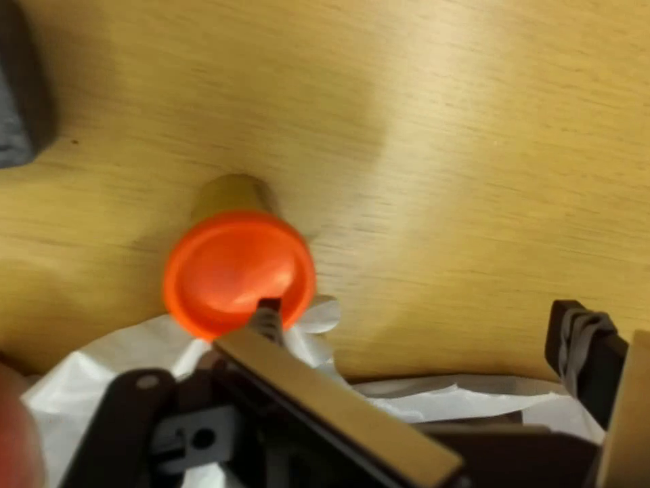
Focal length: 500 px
How far off is the spot at (636,257) from whoever took this picture? In mm, please.
Somewhere near 276 millimeters.
Along the viewing direction, how far away is the spot at (497,245)? In mm, please.
252 millimeters.
Is the spot at (373,343) set back farther from the camera than the spot at (329,142)? Write 1 for yes and 0 for no.
1
